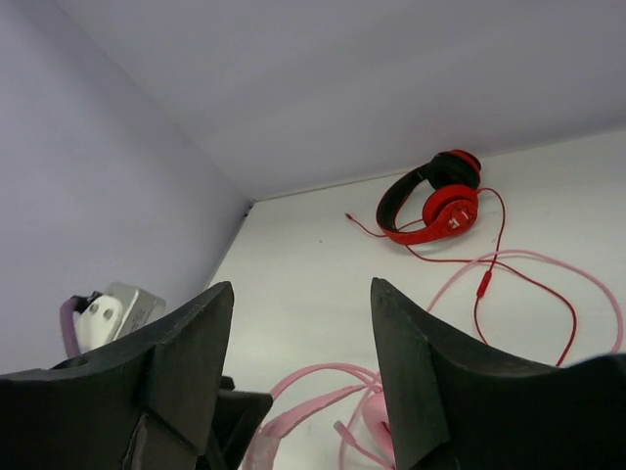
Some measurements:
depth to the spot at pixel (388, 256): 67 cm.
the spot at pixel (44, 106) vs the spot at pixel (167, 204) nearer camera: The spot at pixel (44, 106).
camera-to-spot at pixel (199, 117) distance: 92 cm.
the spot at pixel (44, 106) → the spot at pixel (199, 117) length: 31 cm.
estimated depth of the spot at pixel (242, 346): 73 cm.
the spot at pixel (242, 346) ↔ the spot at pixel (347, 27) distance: 58 cm.
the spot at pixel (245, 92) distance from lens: 80 cm.
